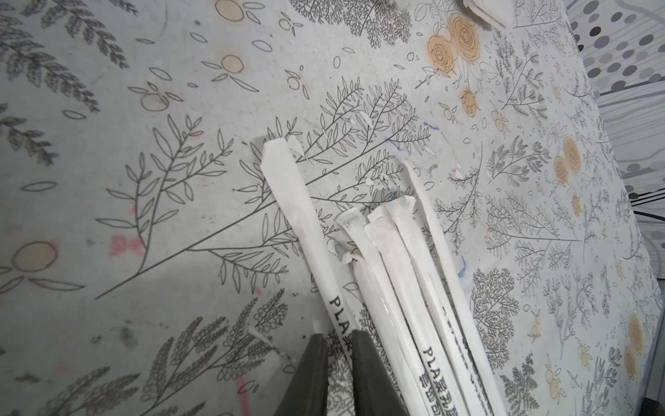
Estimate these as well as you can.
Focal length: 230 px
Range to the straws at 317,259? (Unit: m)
0.100 m, roughly.
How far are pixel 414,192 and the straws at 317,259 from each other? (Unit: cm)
7.4 cm or so.
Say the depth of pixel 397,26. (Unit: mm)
Its depth is about 154 mm.
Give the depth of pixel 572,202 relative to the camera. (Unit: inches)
About 9.8 in.
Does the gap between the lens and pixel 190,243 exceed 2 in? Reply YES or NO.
YES
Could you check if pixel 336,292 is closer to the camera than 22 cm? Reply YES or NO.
YES
